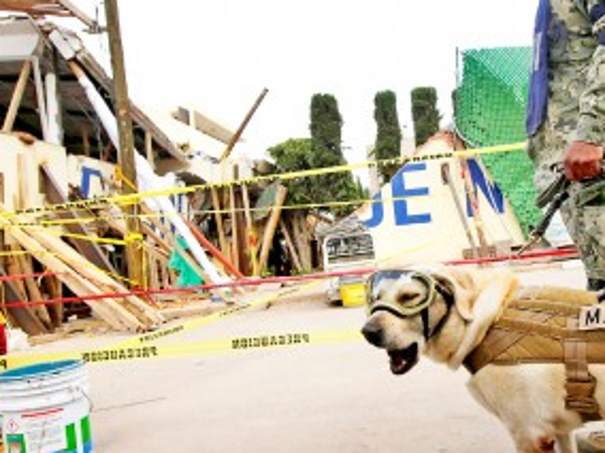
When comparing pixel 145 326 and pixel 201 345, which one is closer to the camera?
pixel 201 345

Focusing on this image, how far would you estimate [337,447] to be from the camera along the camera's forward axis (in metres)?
3.24

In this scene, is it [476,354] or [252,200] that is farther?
[252,200]

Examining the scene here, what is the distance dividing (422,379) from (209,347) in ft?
5.04

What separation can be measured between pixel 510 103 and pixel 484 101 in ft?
2.12

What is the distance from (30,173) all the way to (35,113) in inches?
193

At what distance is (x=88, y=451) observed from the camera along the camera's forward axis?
143 inches

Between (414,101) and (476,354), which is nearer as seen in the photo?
(476,354)

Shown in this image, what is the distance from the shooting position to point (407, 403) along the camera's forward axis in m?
3.83

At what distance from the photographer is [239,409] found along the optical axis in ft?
14.1

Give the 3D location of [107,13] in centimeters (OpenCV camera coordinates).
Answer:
(-333, -376, 1255)

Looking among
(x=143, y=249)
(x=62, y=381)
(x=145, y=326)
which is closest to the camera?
(x=62, y=381)

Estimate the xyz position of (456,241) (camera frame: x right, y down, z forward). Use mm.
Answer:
(3413, 328, 13913)

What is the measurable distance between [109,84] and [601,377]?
47.8 feet

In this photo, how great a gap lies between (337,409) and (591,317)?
245cm

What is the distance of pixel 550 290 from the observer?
1.94m

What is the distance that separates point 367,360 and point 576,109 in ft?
11.1

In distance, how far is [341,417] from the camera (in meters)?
3.74

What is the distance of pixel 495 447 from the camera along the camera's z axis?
2.88 meters

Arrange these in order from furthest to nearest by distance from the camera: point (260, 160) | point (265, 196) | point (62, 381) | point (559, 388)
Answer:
point (260, 160) → point (265, 196) → point (62, 381) → point (559, 388)

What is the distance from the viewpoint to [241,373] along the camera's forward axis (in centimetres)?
552

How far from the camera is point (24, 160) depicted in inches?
467

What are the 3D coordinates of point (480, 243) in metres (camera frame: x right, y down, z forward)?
(3.82, 0.36, 13.45)
